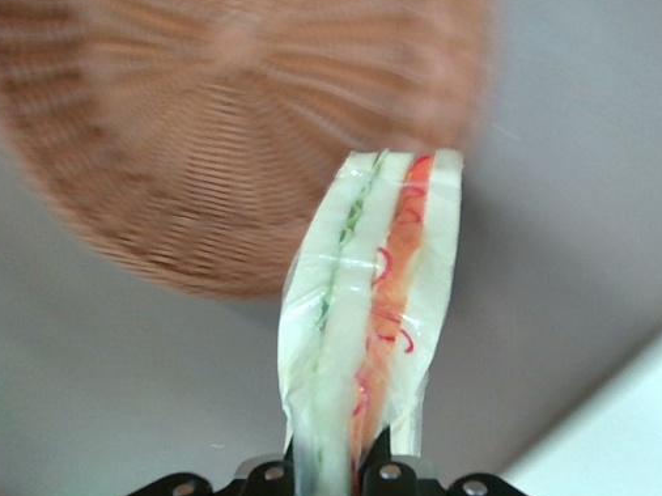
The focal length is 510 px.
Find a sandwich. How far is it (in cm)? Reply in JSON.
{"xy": [370, 297], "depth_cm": 14.2}
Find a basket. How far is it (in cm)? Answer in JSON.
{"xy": [198, 105], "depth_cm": 31.8}
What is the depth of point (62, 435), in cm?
44.5
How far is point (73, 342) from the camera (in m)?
0.411
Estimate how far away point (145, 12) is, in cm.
30.8
